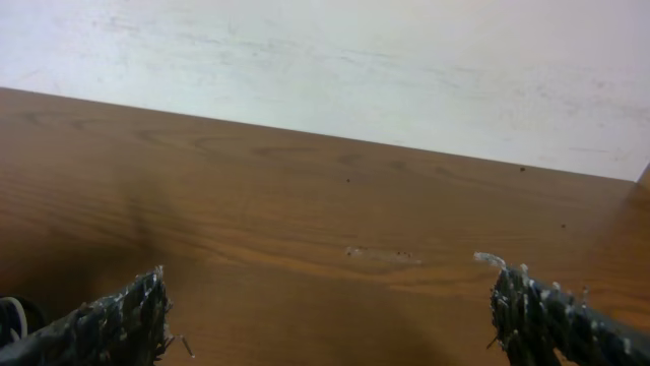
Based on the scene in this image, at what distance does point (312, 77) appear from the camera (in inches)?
22.40

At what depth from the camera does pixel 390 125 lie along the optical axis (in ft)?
1.979

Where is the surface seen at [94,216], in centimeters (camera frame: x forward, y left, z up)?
(35.1, 24.4, -3.7)

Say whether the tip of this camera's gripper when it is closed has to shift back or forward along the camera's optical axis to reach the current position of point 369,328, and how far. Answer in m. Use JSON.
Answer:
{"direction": "forward", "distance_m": 0.184}

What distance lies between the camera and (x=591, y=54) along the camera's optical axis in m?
0.533

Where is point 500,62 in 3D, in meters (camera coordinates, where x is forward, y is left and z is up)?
(0.546, -0.297, 0.199)

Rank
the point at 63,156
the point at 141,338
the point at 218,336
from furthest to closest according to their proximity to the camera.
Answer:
1. the point at 63,156
2. the point at 218,336
3. the point at 141,338

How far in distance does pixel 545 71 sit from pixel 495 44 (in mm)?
103

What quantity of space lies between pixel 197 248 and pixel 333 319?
0.153 metres

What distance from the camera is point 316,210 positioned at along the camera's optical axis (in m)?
0.413

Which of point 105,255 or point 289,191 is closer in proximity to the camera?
point 105,255

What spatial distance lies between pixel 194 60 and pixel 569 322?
0.615 meters

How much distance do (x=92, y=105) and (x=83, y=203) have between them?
323 mm

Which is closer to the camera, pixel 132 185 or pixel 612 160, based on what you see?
pixel 132 185

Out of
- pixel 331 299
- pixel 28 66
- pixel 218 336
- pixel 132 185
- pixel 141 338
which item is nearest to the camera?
pixel 141 338

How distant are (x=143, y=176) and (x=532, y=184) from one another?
0.605 metres

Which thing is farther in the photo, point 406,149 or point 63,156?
point 406,149

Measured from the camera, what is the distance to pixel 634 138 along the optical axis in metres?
0.593

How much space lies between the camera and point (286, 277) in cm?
31.6

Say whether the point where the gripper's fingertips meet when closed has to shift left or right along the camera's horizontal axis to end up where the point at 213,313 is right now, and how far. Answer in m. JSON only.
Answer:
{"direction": "left", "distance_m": 0.089}

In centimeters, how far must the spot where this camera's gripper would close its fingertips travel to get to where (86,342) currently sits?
5.6

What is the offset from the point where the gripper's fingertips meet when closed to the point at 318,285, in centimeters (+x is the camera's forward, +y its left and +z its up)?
(21.7, 0.3, -6.3)

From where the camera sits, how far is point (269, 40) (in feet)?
1.780

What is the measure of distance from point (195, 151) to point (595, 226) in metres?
0.596

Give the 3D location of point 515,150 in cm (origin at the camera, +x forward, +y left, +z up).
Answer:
(61.6, -36.4, 5.7)

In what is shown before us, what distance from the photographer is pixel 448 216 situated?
0.441 m

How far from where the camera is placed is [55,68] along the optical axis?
59.7cm
